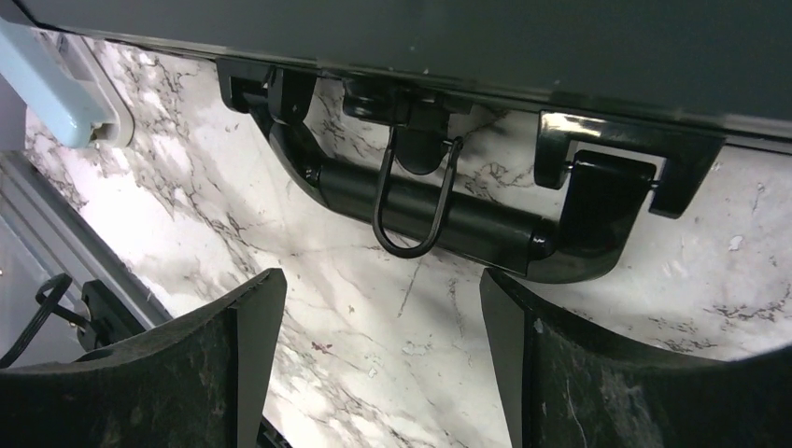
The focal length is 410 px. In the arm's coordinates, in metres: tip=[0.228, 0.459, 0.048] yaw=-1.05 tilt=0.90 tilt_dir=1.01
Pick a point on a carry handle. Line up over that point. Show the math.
Carry handle: pixel (447, 219)
Where the gripper would land: (424, 262)
Gap right in the picture ~ 0.022 m
Gap up in the picture ~ 0.022 m
Picture right, in the arm's axes = (cos(yaw), sin(yaw)) = (cos(-1.05), sin(-1.05)) = (0.498, -0.867)
Picture up, in the arm's axes = (-sin(yaw), cos(yaw)) = (0.867, 0.498)
Move = gap right * picture right + gap up * picture up = 0.022 * (0.498, -0.867) + 0.022 * (0.867, 0.498) = (0.030, -0.008) m
Goal = tip + move = (0.228, 0.459) + (0.030, -0.008) = (0.258, 0.451) m
Distance to move = sqrt(0.030**2 + (-0.008)**2) = 0.031 m
Lined up before moving (within 0.02 m)? 0.031 >= 0.02, so no
